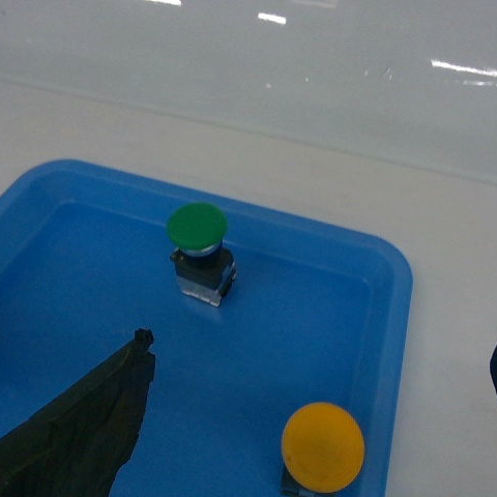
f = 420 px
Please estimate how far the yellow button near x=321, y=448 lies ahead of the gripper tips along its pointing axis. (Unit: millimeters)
47 millimeters.
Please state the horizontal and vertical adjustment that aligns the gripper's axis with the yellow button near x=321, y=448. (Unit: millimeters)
7 millimeters to the right; 107 millimeters down.
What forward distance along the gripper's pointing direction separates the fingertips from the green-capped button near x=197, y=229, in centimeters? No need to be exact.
17 centimeters.
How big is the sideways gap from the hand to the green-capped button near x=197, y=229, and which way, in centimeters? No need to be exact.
7 centimeters to the left.
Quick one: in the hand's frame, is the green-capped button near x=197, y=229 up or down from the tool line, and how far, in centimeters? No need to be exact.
5 centimeters down.
